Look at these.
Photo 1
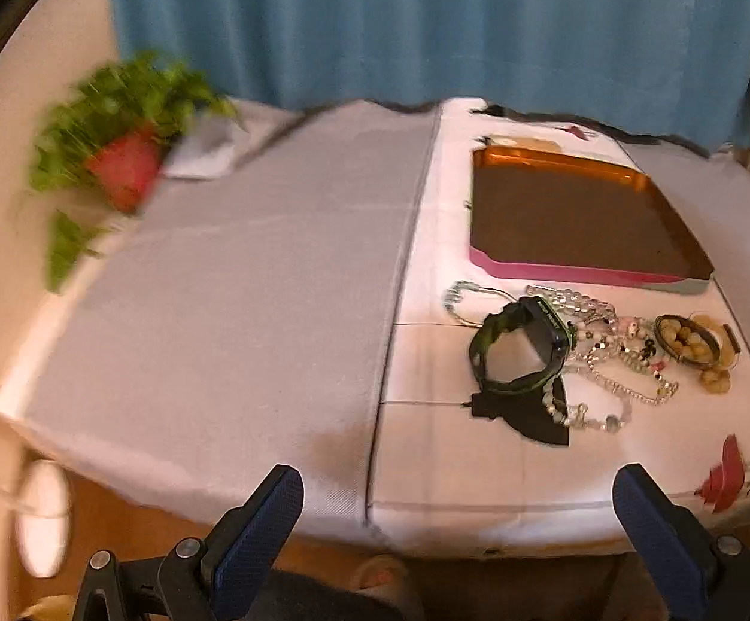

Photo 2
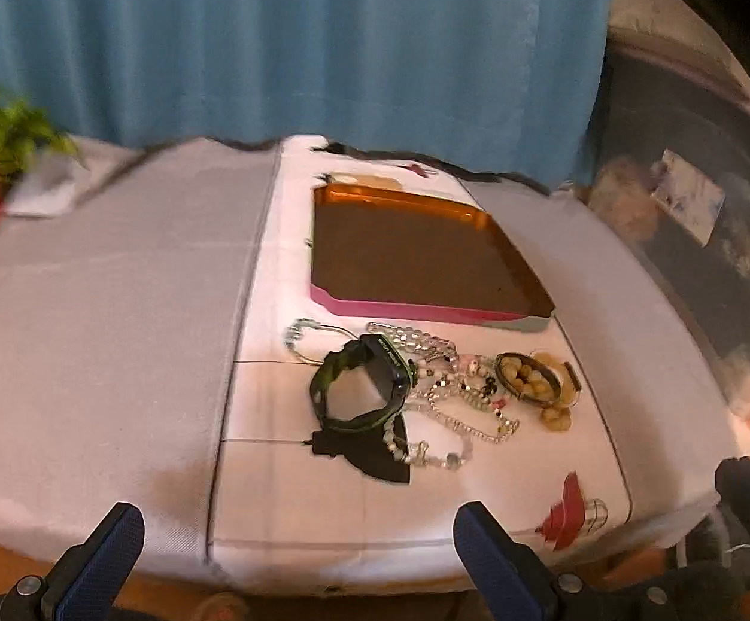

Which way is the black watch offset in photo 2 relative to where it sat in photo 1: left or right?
left
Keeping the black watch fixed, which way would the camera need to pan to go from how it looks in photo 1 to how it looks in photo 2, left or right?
right
